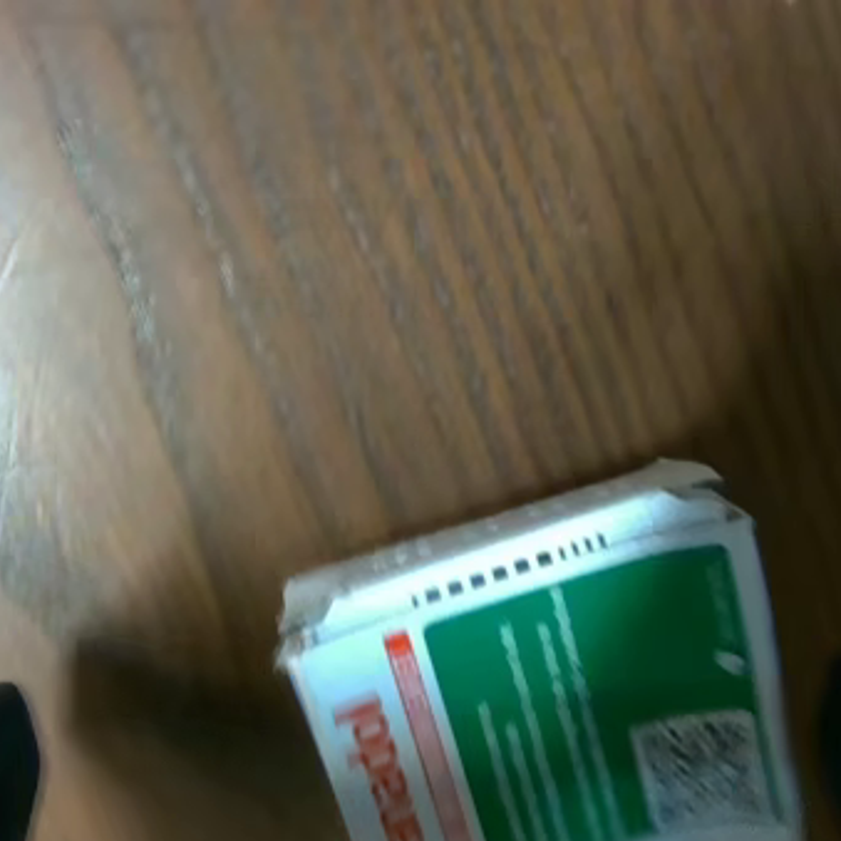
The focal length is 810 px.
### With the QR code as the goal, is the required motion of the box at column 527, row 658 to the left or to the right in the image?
right

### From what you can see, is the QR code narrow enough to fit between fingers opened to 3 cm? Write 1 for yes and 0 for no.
1

